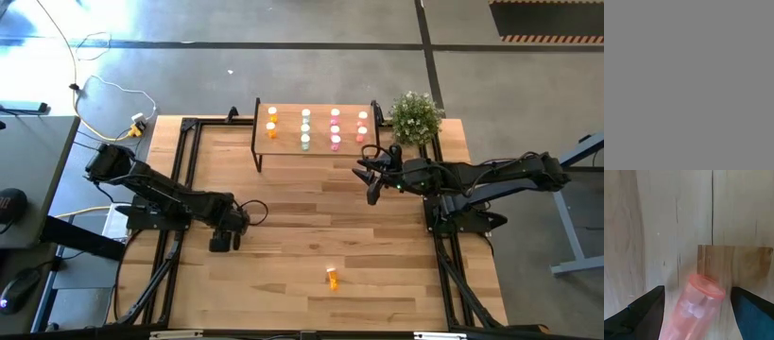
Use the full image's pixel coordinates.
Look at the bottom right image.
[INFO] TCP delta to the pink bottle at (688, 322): 0.3 in to the left, then 0.8 in down, then 0.1 in back
